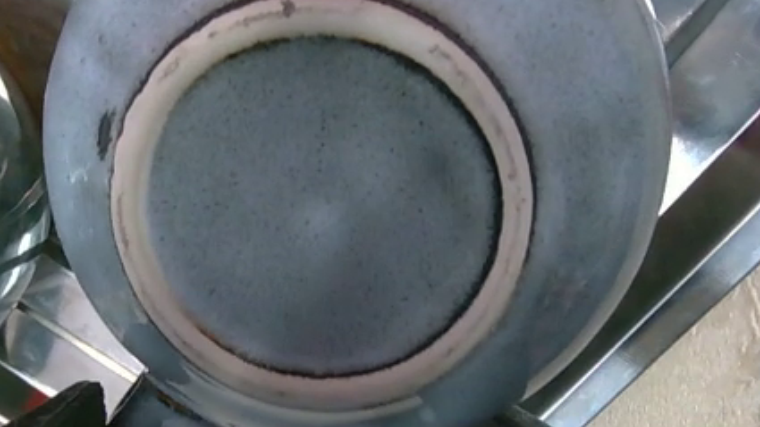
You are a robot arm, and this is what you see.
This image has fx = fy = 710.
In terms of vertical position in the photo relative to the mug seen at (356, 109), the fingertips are further down.
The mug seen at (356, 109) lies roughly 81 mm from the fingertips.
